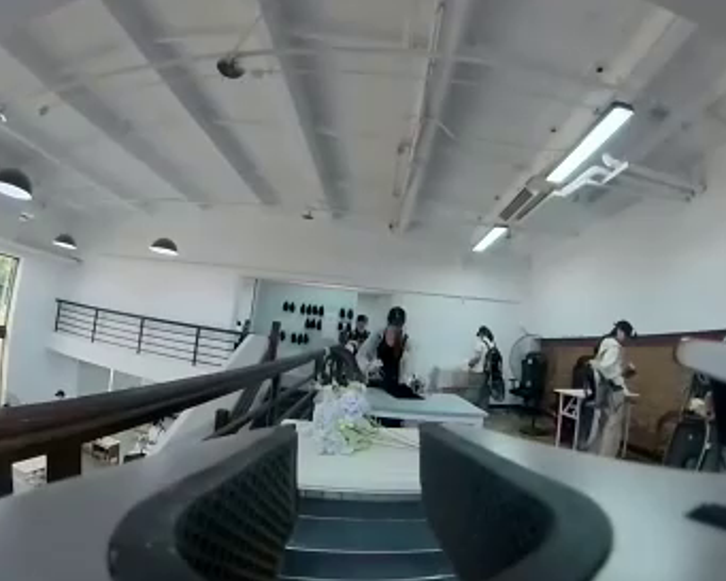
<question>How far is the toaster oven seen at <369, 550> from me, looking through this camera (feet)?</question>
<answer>1.4 ft</answer>
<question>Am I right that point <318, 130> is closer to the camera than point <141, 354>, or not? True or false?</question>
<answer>True</answer>
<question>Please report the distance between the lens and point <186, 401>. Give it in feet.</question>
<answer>3.0 ft</answer>
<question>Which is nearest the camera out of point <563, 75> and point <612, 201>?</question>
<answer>Point <563, 75></answer>
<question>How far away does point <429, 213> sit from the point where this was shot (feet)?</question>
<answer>19.0 ft</answer>
